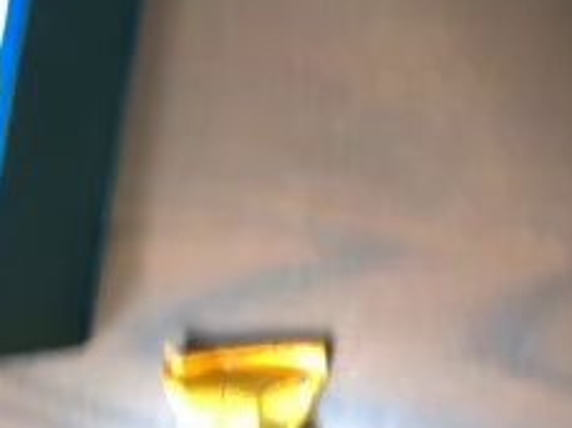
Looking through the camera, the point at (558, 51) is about 30.8 centimetres away.
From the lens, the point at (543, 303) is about 30.0 centimetres away.
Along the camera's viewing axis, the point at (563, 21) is 30.8 centimetres out.
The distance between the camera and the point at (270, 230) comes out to 32.8 centimetres.
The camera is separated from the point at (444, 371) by 30.6 centimetres.
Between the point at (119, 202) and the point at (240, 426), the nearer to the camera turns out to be the point at (240, 426).
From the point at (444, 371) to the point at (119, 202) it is 14.9 centimetres.
